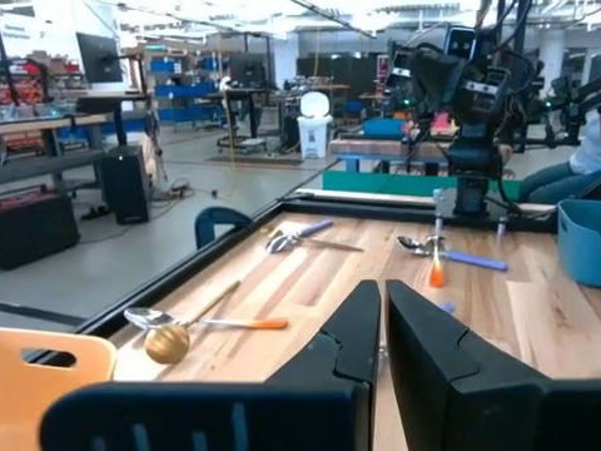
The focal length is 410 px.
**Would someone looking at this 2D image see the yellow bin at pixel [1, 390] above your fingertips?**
No.

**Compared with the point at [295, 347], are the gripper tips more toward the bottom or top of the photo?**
The gripper tips are closer to the top edge than the point at [295, 347].

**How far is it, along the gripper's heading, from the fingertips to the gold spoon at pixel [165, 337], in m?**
The forward offset of the gold spoon at pixel [165, 337] from the gripper's fingertips along the tool axis is 0.230 metres.

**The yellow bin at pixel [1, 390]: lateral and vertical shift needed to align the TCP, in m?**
To aim the arm at the yellow bin, jog it 0.263 metres left and 0.156 metres down.

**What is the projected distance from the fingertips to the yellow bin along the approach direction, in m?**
The along-axis distance from the fingertips to the yellow bin works out to 0.139 metres.

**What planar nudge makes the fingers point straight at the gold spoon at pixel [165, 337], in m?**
Relative to where the gripper currently aims, the gold spoon at pixel [165, 337] lies 0.183 metres left and 0.174 metres down.

